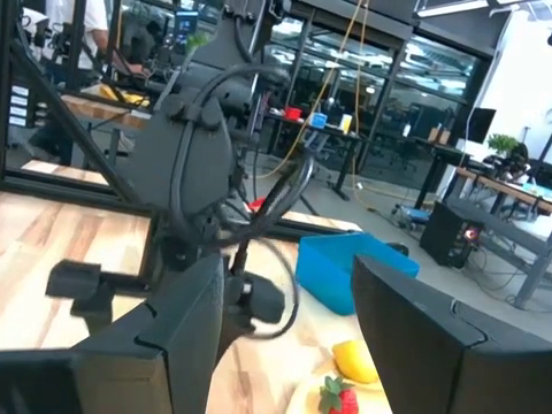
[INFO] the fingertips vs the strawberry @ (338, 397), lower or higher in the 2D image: higher
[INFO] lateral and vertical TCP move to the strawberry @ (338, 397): 60 mm to the right / 227 mm down
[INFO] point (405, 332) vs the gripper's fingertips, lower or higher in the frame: lower
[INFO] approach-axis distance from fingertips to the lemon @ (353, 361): 223 mm
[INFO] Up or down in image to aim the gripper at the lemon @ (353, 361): down
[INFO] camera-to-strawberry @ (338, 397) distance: 339 mm
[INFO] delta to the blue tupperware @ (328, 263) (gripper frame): 84 mm to the right / 208 mm down / 374 mm forward
